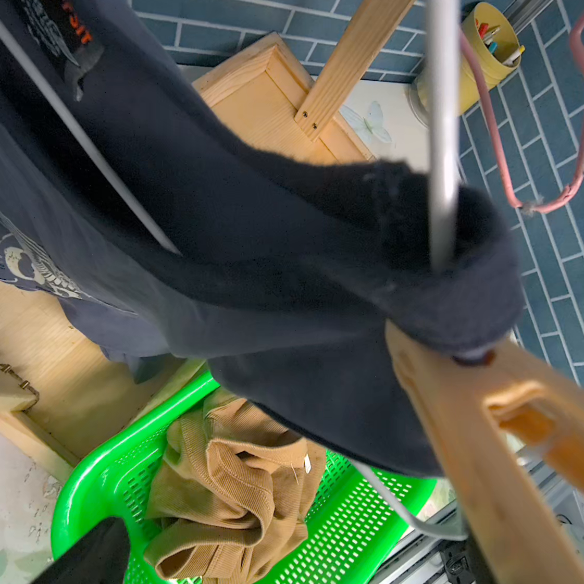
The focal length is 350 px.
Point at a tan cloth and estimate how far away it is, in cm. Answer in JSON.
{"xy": [235, 486], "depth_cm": 32.8}
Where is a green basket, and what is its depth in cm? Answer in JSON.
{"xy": [322, 577], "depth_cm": 37.8}
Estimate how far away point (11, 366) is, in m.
0.346
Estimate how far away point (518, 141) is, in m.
0.693
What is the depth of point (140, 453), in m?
0.371
